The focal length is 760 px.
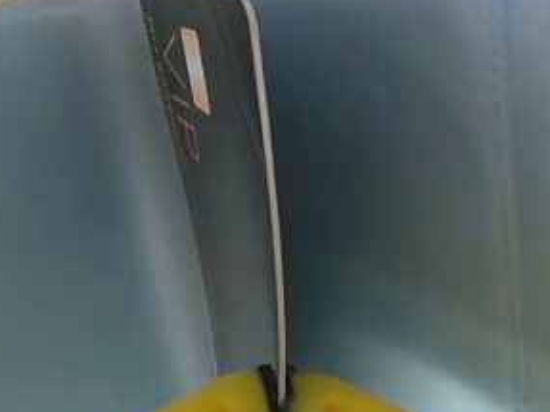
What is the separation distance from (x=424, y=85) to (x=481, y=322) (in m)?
0.033

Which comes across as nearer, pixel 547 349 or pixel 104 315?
pixel 547 349

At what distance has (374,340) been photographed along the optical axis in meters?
0.115

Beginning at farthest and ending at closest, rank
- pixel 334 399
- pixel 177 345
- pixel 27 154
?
pixel 177 345 > pixel 27 154 > pixel 334 399

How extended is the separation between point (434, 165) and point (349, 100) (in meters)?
0.014

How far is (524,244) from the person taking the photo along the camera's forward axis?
0.315 ft

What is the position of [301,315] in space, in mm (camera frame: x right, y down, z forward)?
(4, 17, 122)

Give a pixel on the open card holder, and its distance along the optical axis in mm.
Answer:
[470,171], 96 mm

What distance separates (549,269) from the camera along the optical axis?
96mm

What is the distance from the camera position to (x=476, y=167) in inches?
3.74

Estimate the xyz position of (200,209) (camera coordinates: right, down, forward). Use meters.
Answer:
(-0.011, 0.000, 0.113)

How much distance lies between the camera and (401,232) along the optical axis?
105 millimetres

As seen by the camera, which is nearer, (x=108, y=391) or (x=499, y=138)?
(x=499, y=138)

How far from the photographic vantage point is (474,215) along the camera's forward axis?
9.8 centimetres

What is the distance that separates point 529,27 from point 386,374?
5.7 cm

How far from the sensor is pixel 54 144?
0.111m

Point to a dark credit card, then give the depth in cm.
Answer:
(223, 171), 10.0 cm

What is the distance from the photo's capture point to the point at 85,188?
11.6 cm
